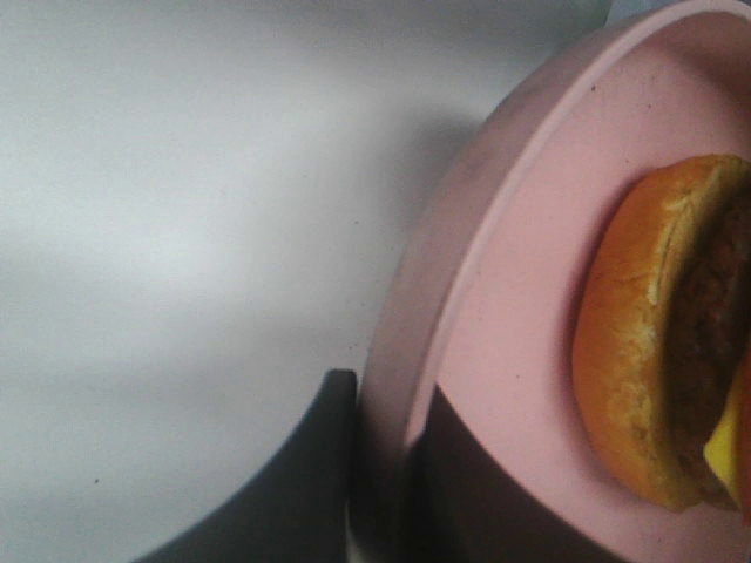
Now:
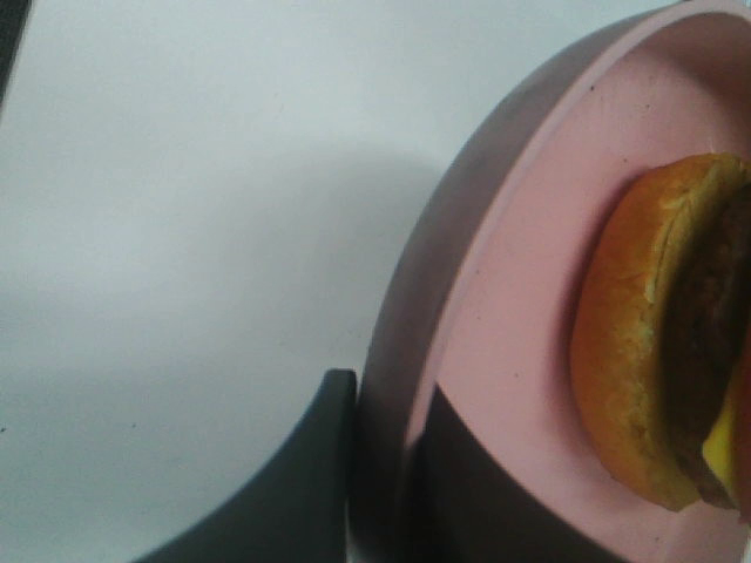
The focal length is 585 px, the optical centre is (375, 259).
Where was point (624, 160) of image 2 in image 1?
moved
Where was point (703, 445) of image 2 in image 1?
moved
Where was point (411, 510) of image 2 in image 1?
on the gripper
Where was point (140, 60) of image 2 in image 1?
out of view
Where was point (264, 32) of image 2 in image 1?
out of view
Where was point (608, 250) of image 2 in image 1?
moved
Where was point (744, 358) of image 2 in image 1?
moved
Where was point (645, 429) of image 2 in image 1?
moved
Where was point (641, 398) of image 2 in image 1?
moved
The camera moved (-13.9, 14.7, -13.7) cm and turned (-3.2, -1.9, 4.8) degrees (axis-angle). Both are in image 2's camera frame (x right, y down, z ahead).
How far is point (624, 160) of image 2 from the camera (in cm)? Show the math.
In image 1: it moved, so can't triangulate
Estimated depth ≈ 14.7 cm
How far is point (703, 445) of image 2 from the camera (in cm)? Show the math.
In image 1: it moved, so can't triangulate
Estimated depth ≈ 12.1 cm
